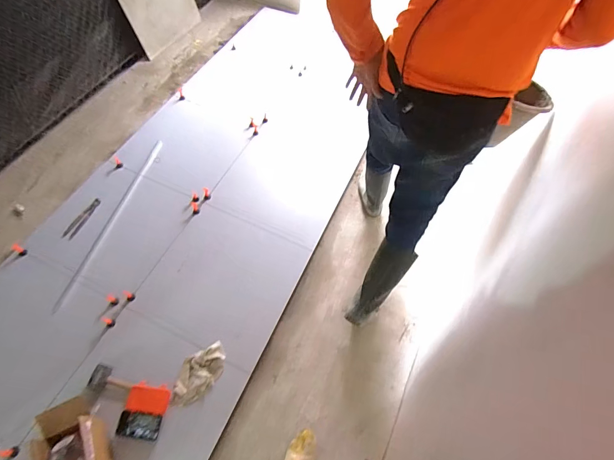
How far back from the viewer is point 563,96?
3.776 ft

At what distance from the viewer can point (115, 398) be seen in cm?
118.7

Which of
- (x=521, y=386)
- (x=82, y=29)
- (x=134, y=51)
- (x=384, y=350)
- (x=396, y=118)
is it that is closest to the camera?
(x=521, y=386)

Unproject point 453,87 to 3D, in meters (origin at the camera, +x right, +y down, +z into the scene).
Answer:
(0.361, -0.354, 0.898)

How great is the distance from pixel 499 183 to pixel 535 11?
0.73 meters

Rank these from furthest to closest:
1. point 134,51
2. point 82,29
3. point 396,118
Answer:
point 134,51 → point 82,29 → point 396,118

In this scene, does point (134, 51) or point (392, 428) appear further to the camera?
point (134, 51)

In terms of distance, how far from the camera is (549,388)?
622 millimetres

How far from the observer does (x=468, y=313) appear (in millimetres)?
1064

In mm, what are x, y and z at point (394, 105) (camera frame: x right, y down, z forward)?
(233, -335, 958)

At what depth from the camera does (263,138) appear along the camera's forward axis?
1.96 m

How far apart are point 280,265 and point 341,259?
28.6 cm

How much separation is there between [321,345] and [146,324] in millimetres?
731

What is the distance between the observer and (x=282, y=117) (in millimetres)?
2032

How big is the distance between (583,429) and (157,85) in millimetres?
2409

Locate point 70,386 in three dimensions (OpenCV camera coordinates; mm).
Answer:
(-875, 579, 1234)

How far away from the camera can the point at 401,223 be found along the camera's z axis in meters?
1.27

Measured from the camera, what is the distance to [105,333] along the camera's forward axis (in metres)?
1.33

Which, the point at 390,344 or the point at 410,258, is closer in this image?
the point at 410,258

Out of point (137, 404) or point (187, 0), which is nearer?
point (137, 404)

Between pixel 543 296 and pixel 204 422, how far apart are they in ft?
3.69

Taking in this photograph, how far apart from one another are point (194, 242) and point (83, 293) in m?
0.53

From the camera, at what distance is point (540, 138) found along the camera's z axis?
47.56 inches
